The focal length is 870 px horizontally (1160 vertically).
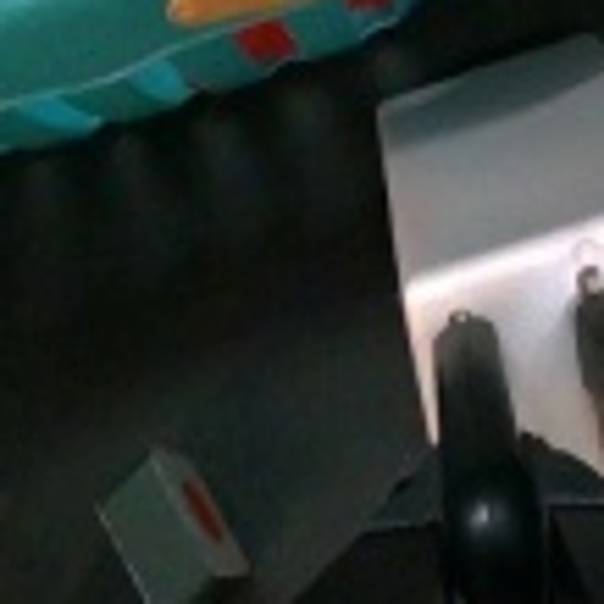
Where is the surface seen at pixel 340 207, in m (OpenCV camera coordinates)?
(0.014, -0.024, 0.307)

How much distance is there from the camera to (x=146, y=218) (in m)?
0.32

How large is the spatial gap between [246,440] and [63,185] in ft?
0.32

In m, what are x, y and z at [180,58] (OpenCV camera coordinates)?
(-0.034, -0.052, 0.265)

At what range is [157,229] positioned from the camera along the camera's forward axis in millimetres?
320

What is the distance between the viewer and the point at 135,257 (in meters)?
0.32

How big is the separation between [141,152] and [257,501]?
10.3cm

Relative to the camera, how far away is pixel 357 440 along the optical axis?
0.29m

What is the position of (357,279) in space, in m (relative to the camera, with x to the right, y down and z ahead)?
(0.020, -0.005, 0.301)

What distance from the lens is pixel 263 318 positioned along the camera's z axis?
306 mm

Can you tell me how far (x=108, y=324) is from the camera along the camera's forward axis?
0.32 metres

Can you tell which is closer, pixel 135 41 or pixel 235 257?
pixel 135 41

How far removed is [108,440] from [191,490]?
0.144ft

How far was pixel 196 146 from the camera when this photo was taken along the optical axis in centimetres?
32.2

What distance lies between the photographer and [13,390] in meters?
0.32

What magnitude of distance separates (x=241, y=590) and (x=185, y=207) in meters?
0.10

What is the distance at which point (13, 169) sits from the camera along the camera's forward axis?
33.5 centimetres

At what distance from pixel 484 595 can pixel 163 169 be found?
234 millimetres

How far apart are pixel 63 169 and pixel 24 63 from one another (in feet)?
0.41

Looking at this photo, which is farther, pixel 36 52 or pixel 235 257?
pixel 235 257
